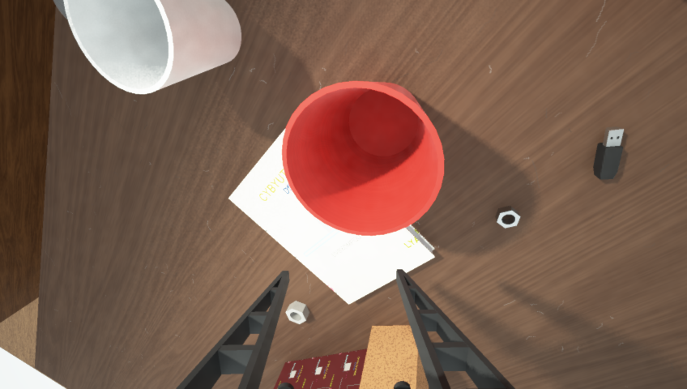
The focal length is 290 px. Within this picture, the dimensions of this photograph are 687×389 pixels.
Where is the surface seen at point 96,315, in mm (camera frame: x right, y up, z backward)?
(-496, -243, -577)

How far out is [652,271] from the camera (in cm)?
24.6

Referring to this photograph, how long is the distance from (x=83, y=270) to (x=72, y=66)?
0.374 m

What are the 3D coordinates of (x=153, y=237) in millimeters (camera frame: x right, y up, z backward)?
(-268, -61, -407)

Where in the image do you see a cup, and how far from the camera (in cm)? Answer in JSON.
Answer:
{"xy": [363, 157], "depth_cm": 25.0}

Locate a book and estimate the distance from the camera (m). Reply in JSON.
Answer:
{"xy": [322, 243], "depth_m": 0.311}

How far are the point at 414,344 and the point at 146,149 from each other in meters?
0.380

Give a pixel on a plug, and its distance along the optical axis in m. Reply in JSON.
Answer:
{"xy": [608, 154], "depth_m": 0.203}

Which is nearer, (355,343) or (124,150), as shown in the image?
(124,150)

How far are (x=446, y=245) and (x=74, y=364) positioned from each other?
1004 millimetres

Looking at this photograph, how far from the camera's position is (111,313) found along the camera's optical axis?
1.818ft

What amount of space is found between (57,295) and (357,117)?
72.5 cm

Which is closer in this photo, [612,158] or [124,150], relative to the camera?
[612,158]

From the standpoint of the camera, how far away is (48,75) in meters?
0.502

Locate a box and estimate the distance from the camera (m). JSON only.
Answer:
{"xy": [392, 359], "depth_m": 0.322}

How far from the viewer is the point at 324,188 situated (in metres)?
0.200

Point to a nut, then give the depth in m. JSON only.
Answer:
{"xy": [508, 221], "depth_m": 0.254}

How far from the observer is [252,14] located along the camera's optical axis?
23.3 cm

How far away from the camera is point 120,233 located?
1.388ft

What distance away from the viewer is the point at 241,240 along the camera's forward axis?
36.2 cm

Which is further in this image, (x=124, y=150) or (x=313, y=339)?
(x=313, y=339)

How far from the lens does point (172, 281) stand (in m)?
0.447
